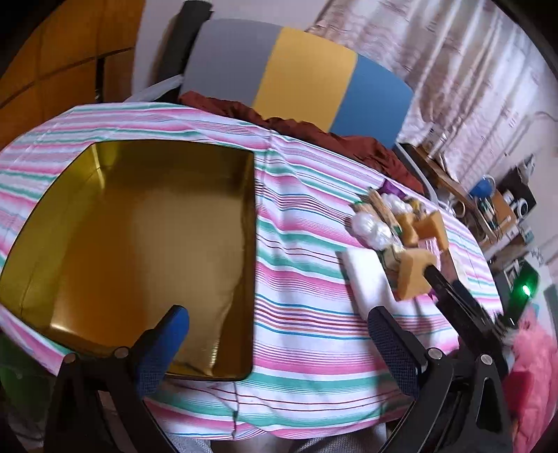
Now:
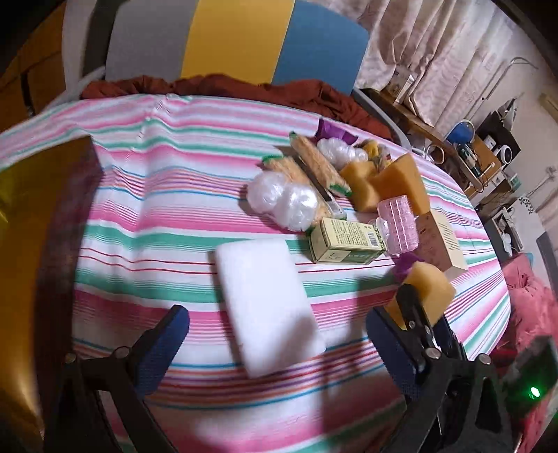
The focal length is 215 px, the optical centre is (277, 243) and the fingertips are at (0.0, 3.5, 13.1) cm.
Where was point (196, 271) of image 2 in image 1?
[331, 260]
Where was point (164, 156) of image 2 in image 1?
[294, 184]
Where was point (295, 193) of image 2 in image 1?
[380, 227]
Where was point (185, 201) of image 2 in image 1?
[316, 219]
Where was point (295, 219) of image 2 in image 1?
[379, 242]
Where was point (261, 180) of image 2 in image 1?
[360, 216]
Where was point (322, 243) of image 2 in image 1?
[392, 257]
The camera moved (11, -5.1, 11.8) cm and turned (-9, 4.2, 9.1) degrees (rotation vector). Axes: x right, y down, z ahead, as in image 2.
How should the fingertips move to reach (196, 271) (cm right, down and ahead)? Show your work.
Same point in image 1: (331, 260)
Lens distortion: small
Without the rotation = (331, 260) rotated by (9, -4.2, -9.1) degrees = (314, 219)
Disparity in x = 314 - 196 = 118 px
Pixels from centre = 314 - 277 = 37 px
Depth = (focal length × move right - pixels from centre × move ahead) / disparity = (215 × 11 - 37 × 11.8) / 118 = (2365 - 436.6) / 118 = 1928.4 / 118 = 16.3 cm
Right of the camera ≈ -6.5 cm
Down from the camera ≈ 2.2 cm
From the fingertips = (right, down, depth) - fingertips = (-6.5, 2.2, 16.3) - (0.0, 3.5, 13.1) = (-6.5, -1.3, 3.2) cm
Between the fingers? no
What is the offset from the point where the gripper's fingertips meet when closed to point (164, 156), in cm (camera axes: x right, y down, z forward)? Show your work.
Same point in image 1: (294, 184)
Lens distortion: too large to triangulate
Depth ≈ 20.1 cm
Right of the camera ≈ -12.6 cm
Down from the camera ≈ -9.8 cm
From the fingertips = (right, down, depth) - fingertips = (-12.6, -9.8, 20.1) - (0.0, 3.5, 13.1) = (-12.6, -13.3, 7.0) cm
Between the fingers? no
